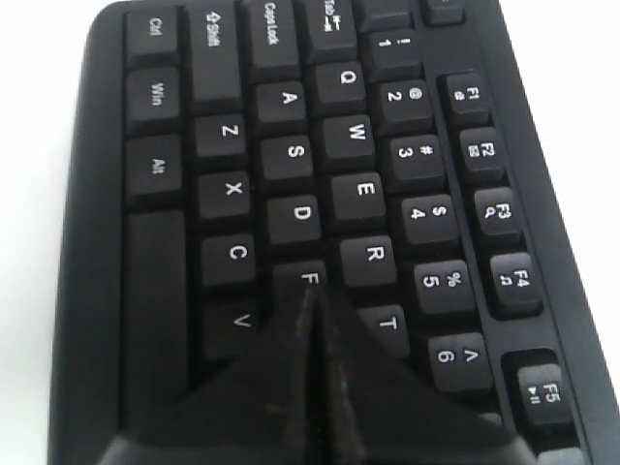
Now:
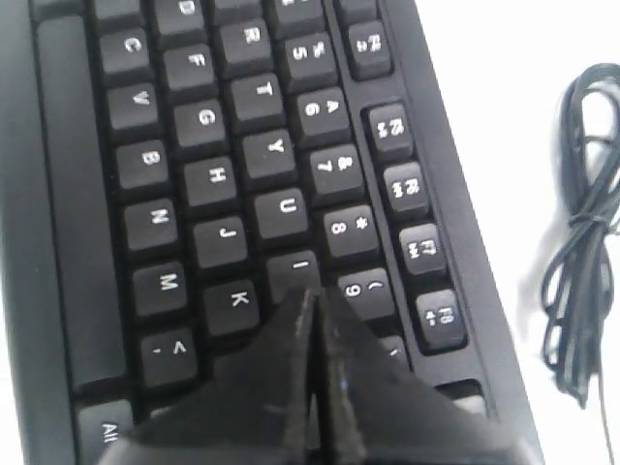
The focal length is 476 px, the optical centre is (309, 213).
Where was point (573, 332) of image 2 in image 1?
out of view
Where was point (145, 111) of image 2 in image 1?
[246, 338]
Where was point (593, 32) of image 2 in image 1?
out of view
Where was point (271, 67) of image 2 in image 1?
[396, 291]
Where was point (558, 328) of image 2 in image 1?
out of view
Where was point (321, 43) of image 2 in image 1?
[458, 269]
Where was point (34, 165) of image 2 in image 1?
[107, 391]
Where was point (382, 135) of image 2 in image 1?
[534, 401]
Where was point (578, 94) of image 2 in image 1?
out of view
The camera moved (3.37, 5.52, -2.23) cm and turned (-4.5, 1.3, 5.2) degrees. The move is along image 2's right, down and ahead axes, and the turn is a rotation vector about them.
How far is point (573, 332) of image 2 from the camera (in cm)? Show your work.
Match in image 1: out of view, so can't triangulate
Estimated depth: about 14.5 cm
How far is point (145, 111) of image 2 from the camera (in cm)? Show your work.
Match in image 1: (246, 338)
Lens distortion: small
Corrected for the turn = (246, 338) rotated by (4.5, -1.3, -5.2) degrees = (246, 305)
Parallax in y = 305 - 111 = 194 px
Pixels from centre = 305 - 213 = 92 px
Depth = (focal length * move down - pixels from centre * move ahead) / parallax = (476 * 5.52 - 92 * (-2.23)) / 194 = (2627.52 - (-205.16)) / 194 = 2832.68 / 194 = 14.6 cm
